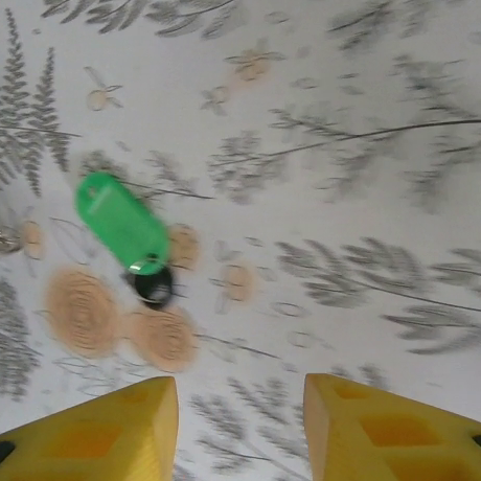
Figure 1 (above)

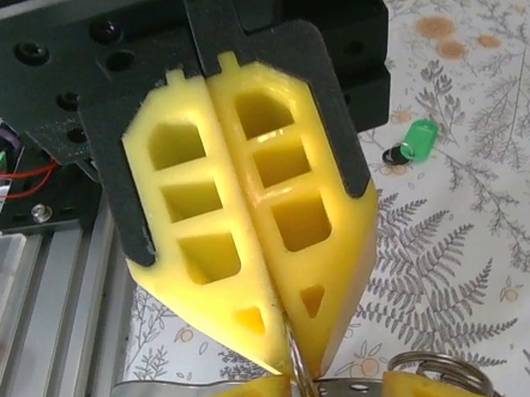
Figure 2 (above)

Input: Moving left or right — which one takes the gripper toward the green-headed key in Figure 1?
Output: Left.
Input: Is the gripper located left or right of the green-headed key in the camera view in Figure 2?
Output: Left.
